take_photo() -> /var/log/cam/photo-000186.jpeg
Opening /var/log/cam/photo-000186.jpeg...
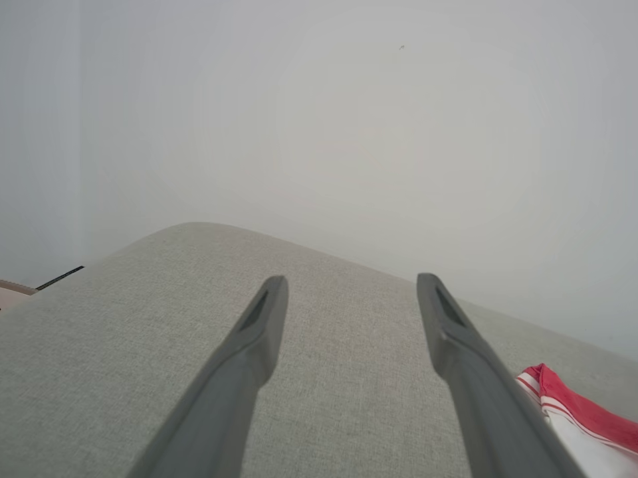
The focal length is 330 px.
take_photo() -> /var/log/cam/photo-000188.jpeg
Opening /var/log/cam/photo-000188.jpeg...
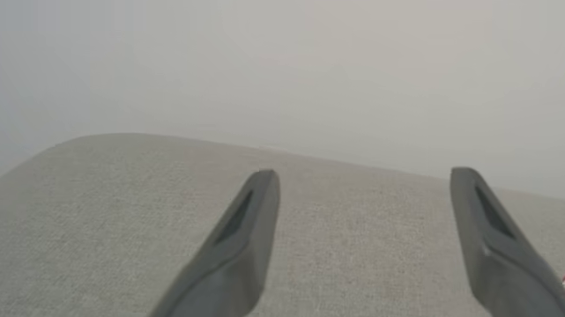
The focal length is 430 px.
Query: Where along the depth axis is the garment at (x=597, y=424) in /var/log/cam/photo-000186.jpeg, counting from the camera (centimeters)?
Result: 27.7 cm
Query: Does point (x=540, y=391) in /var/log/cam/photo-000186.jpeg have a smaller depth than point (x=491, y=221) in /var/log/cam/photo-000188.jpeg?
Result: no
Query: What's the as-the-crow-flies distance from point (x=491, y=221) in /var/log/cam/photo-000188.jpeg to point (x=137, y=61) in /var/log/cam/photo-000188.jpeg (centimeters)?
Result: 61.8 cm
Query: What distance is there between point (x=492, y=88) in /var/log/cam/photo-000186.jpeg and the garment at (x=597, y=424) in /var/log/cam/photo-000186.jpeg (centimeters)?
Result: 47.8 cm
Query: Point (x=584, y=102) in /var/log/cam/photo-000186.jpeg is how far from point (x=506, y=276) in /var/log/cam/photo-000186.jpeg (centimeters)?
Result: 34.5 cm
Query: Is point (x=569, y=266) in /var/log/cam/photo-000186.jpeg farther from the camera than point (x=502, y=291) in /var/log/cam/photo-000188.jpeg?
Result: yes
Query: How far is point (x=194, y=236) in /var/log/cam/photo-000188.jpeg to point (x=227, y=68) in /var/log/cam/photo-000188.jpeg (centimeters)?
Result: 31.9 cm
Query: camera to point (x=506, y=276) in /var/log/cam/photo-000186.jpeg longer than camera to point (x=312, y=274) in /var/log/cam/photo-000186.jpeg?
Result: yes
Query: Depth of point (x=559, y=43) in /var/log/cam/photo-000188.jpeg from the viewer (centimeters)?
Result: 52.2 cm
